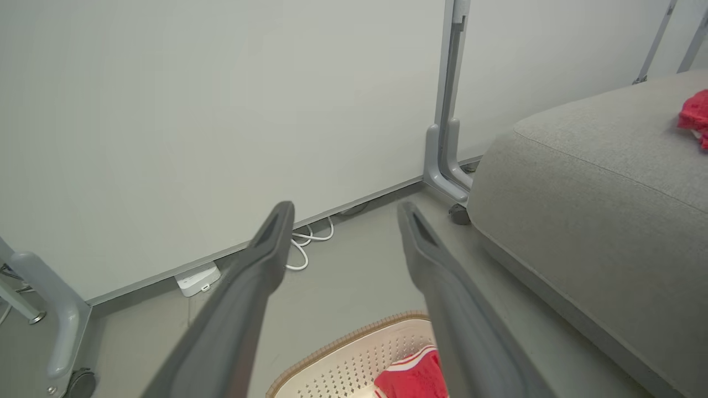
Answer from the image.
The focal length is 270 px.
| estimated depth of the spot at pixel (172, 284) | 68.5 centimetres |
| the spot at pixel (382, 151) range from camera | 73.2 centimetres |
| the spot at pixel (569, 179) depth from viewpoint | 39.5 centimetres |
| sensor-to-spot at pixel (187, 23) distance | 42.4 centimetres |
| camera-nearest of the spot at pixel (270, 171) and the spot at pixel (618, 166) | the spot at pixel (618, 166) |
